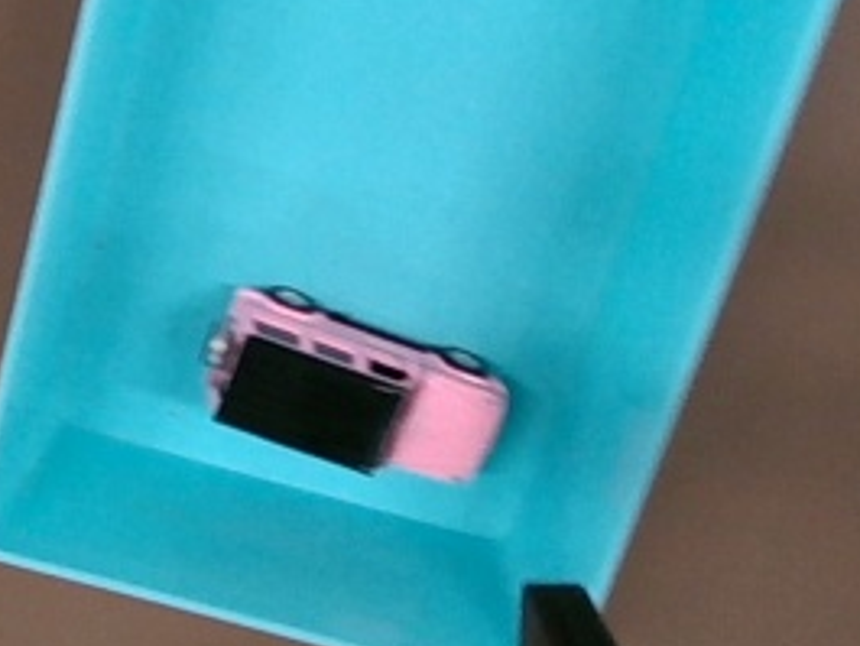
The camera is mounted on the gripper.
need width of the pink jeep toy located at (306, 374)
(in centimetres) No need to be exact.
6 centimetres
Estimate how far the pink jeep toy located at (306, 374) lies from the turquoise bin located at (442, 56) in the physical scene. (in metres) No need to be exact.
0.14 metres
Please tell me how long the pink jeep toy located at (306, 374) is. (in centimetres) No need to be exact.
12 centimetres
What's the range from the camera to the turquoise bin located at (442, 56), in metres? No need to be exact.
0.51 metres
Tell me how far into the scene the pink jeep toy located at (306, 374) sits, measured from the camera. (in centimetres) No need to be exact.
51 centimetres
